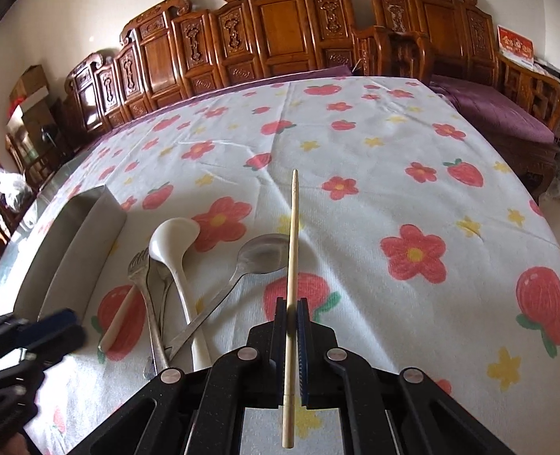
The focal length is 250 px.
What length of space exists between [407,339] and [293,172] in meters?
0.199

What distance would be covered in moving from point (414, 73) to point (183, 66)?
1131mm

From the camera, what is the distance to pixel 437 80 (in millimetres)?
712

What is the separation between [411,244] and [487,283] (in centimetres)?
7.3

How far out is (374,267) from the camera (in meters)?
0.168

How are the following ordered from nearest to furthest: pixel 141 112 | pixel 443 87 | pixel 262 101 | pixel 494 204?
1. pixel 494 204
2. pixel 262 101
3. pixel 443 87
4. pixel 141 112

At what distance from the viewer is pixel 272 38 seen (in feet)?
3.063

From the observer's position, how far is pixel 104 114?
1.249 m

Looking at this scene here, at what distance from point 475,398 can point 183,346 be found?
8.12 inches

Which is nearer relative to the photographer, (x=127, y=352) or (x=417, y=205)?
(x=127, y=352)

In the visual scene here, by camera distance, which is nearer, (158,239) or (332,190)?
(158,239)

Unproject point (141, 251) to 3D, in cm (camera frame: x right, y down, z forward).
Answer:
(-14.8, 2.3, 23.2)

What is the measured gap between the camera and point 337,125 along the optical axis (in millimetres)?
324

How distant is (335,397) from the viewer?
0.202 ft

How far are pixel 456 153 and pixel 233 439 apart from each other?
1.117ft

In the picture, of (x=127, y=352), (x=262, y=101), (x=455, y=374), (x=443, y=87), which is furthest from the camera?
(x=443, y=87)

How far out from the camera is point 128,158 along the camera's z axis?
441 mm

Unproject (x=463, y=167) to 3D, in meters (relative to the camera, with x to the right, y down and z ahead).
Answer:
(0.212, -0.075, 0.222)

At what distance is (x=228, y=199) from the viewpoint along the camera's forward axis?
0.255 meters

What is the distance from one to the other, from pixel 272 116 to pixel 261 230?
0.254 m

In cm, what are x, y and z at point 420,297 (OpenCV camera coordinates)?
(9.7, 4.7, 14.4)

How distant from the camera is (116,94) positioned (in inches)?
45.93

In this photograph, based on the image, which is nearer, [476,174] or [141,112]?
[476,174]
